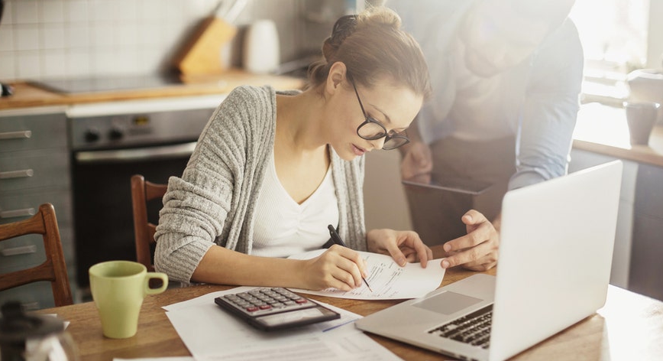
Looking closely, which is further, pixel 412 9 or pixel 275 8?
pixel 275 8

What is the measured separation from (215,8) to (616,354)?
287 cm

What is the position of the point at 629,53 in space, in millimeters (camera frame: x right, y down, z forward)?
(1226, -521, 3006)

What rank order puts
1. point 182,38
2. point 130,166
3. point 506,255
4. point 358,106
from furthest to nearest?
point 182,38, point 130,166, point 358,106, point 506,255

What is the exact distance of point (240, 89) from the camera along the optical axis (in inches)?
64.0

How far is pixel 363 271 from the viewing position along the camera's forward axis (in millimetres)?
1319

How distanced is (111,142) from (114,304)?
1.90m

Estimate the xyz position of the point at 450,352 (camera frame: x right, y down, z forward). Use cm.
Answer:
(18, 25, 108)

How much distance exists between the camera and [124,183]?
2.96m

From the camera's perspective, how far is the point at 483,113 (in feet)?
7.59

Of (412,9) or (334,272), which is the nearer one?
(334,272)

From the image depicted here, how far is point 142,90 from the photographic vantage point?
2.94 meters

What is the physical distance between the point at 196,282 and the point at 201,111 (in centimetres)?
172

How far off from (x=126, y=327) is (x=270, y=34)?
2.63 metres

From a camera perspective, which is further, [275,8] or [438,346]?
[275,8]

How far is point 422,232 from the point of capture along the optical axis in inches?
96.0

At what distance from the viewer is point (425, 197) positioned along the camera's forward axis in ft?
7.71

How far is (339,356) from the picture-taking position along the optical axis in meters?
1.07

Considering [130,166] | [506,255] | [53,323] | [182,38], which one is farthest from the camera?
[182,38]

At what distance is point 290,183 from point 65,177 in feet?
4.87

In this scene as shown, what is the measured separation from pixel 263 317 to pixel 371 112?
0.51 meters

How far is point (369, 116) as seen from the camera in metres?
1.47

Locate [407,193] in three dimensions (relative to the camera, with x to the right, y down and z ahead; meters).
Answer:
(0.26, 0.04, 2.49)
